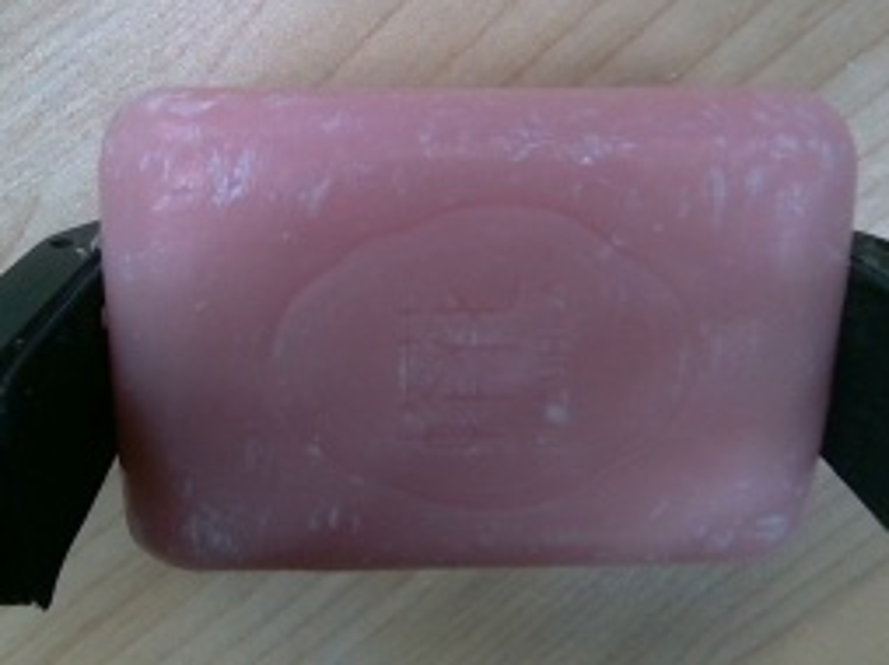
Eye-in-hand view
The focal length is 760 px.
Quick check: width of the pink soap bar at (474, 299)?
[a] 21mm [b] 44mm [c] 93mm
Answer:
b
